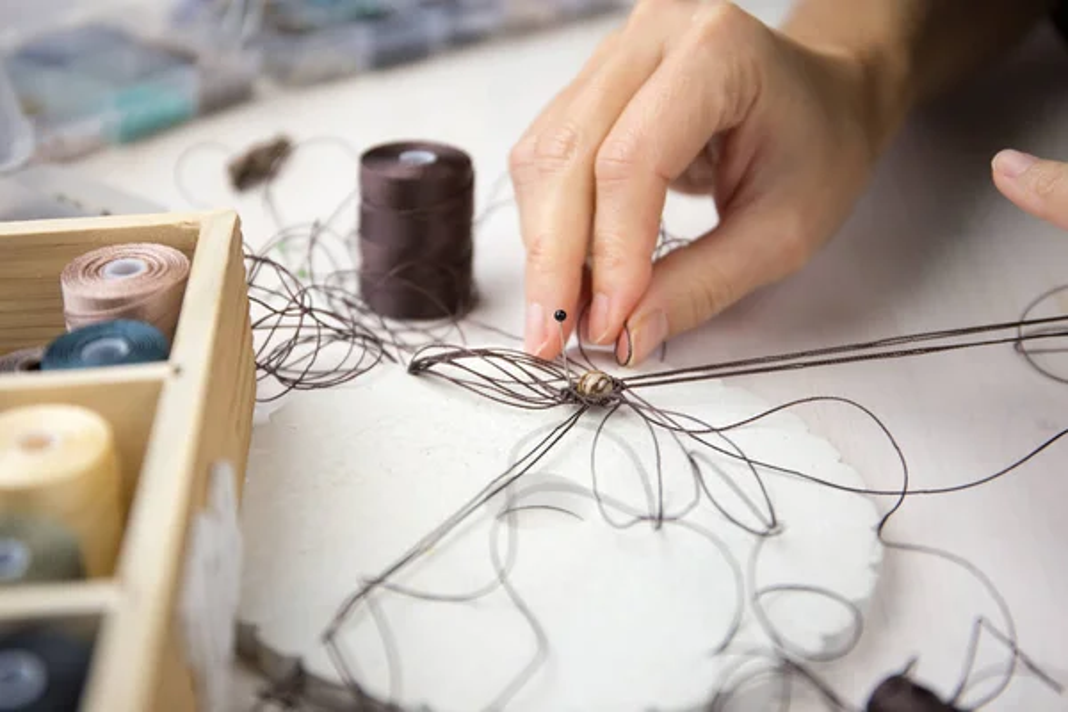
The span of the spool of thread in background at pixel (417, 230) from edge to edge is 36 millimetres.
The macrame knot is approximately 10 millimetres in width.
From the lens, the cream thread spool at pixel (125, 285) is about 435 millimetres away.
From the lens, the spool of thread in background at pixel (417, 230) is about 527 millimetres away.
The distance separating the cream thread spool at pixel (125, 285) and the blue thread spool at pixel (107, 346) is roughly 21 millimetres.
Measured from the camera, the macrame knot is 478 millimetres away.
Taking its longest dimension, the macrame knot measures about 17 millimetres.
